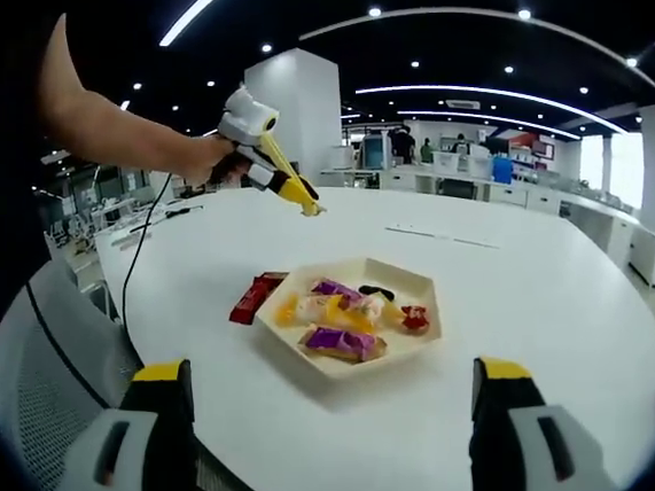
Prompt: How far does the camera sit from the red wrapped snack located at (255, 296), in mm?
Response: ~324 mm

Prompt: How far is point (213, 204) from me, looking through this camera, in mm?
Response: ~1216 mm

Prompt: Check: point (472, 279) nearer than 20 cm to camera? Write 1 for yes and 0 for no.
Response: 0

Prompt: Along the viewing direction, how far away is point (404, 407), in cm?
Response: ~16 cm

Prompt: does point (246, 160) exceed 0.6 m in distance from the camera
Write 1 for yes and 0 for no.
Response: 0

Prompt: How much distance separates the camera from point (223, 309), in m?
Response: ~0.32 m

